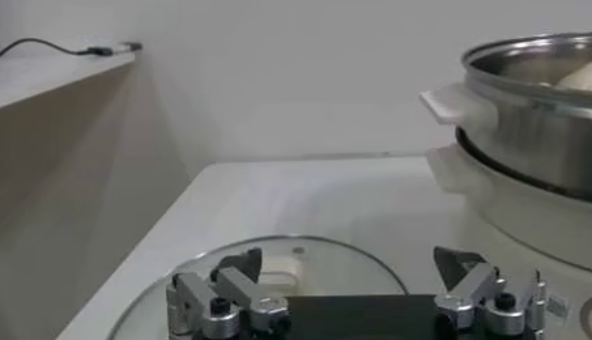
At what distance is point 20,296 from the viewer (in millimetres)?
987

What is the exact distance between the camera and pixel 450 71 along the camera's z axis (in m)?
0.676

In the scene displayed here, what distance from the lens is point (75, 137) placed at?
0.819 meters

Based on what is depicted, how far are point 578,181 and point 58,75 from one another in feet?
1.942

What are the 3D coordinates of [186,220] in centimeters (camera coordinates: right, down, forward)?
(-15.1, 6.9, 61.3)

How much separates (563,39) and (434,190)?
260mm

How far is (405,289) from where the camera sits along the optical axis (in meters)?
0.417

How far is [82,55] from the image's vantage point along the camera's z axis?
681 millimetres

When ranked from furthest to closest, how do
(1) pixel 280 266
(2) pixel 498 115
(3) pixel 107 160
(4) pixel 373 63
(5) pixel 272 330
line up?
(3) pixel 107 160
(4) pixel 373 63
(1) pixel 280 266
(2) pixel 498 115
(5) pixel 272 330

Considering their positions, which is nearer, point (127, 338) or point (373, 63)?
point (127, 338)

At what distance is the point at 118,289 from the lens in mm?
493

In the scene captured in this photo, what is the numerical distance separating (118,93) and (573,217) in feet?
2.378

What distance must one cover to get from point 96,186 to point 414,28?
654 millimetres

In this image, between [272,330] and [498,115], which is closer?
[272,330]

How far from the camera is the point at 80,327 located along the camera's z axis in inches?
17.58

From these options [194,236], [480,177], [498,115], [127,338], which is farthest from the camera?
[194,236]

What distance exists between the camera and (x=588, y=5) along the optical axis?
23.78 inches

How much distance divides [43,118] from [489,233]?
787mm

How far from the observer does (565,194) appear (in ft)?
0.900

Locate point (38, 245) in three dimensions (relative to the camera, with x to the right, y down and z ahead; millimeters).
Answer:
(-528, 154, 924)

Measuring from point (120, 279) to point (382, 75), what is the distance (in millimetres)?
479

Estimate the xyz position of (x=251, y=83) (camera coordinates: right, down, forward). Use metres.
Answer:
(-0.074, -0.148, 0.735)

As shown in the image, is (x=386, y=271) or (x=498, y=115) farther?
(x=386, y=271)
